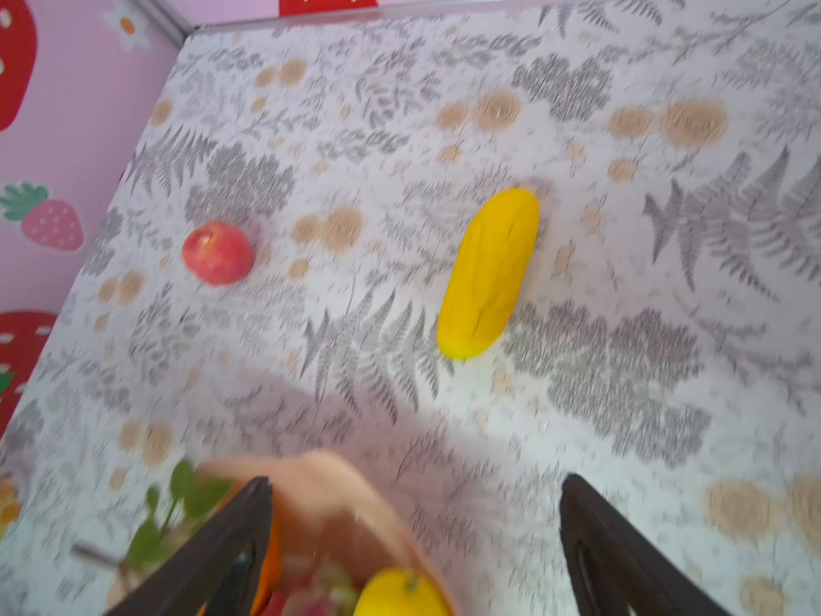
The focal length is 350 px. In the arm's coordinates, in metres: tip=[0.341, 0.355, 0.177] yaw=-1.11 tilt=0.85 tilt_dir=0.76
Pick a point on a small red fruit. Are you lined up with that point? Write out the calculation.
Small red fruit: pixel (218, 251)
Going straight down, the gripper lands at: (488, 453)
Offset right in the image: about -0.222 m
Offset up in the image: about 0.158 m
Image right, in the arm's axes = (cos(yaw), sin(yaw)) = (cos(-1.11), sin(-1.11)) = (0.445, -0.896)
Image up, in the arm's axes = (-sin(yaw), cos(yaw)) = (0.896, 0.445)
Move = offset right * image right + offset up * image up = -0.222 * (0.445, -0.896) + 0.158 * (0.896, 0.445) = (0.043, 0.269) m
Target = tip + move = (0.341, 0.355) + (0.043, 0.269) = (0.384, 0.624) m
Length of the move = sqrt(0.043^2 + 0.269^2) = 0.272 m
Lined up (within 0.02 m)? 0.272 >= 0.02, so no
